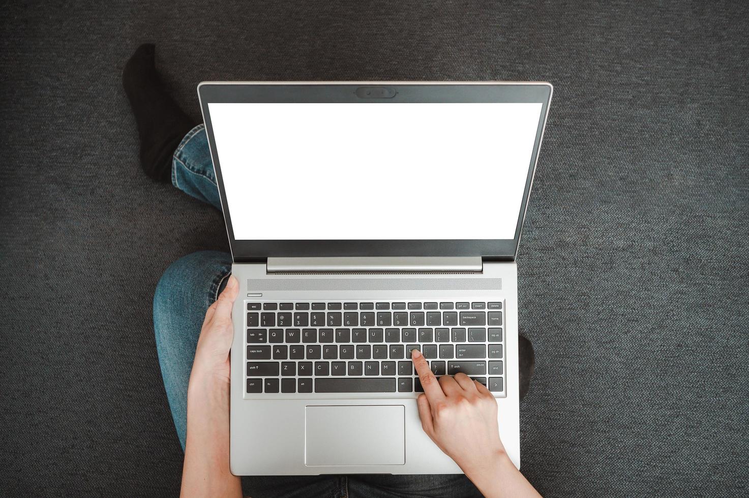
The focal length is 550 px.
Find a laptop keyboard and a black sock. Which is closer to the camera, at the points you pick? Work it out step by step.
Laptop keyboard: at (370, 346), depth ~ 62.2 cm
Black sock: at (153, 114), depth ~ 81.2 cm
Comparison: 62.2 < 81.2
Closer: laptop keyboard
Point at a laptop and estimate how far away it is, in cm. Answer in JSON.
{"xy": [368, 261], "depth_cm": 61.9}
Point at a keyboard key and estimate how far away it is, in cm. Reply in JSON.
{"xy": [355, 385], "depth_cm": 61.8}
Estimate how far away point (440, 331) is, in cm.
61.9
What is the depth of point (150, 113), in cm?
81.4
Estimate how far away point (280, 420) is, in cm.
61.4
